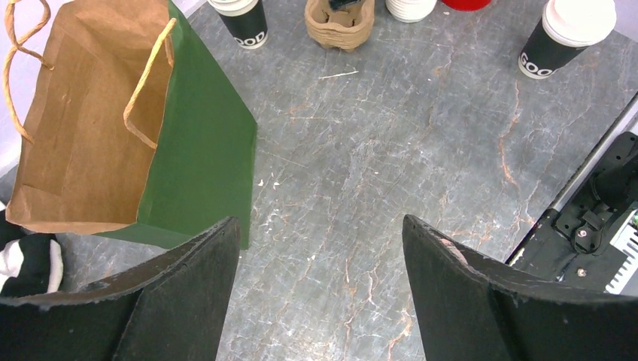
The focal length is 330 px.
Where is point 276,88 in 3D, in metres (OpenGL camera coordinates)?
(-0.083, 0.163, -0.568)

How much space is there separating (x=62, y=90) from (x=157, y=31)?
10.7cm

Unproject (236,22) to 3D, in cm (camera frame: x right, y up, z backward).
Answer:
(-14.2, 25.7, -52.4)

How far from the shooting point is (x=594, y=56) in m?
0.544

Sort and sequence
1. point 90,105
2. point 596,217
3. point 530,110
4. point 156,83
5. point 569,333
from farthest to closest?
point 530,110 > point 596,217 > point 156,83 > point 90,105 > point 569,333

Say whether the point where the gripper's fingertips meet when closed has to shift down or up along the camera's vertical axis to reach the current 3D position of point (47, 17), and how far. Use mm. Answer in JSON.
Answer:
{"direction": "up", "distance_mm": 160}

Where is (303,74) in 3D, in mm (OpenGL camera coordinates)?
(-36, 188, -572)

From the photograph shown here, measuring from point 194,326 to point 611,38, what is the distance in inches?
29.68

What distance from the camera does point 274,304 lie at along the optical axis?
0.470 metres

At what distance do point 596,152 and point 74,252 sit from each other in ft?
2.742

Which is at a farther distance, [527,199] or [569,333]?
[527,199]

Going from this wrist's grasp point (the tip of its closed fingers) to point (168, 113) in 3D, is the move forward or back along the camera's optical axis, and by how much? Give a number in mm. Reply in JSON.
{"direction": "forward", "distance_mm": 121}

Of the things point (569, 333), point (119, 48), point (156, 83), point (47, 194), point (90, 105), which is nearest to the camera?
point (569, 333)

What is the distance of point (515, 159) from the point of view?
0.504 metres

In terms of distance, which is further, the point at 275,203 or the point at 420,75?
the point at 420,75

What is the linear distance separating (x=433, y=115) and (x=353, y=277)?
0.290 meters

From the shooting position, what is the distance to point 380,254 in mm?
479

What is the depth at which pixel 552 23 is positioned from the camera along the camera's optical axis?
1.453 feet

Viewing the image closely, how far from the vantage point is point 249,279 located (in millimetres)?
482

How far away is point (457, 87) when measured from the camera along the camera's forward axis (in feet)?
1.787

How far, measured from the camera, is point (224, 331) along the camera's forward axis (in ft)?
1.525

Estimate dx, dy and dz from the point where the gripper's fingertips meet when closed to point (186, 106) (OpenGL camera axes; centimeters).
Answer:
(-12.5, 8.8, -15.1)

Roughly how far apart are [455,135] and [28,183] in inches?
20.78

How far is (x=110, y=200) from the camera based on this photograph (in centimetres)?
35.9

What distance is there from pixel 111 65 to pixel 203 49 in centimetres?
11.8

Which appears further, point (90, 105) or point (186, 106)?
point (90, 105)

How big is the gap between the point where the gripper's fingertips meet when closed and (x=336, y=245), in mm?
347
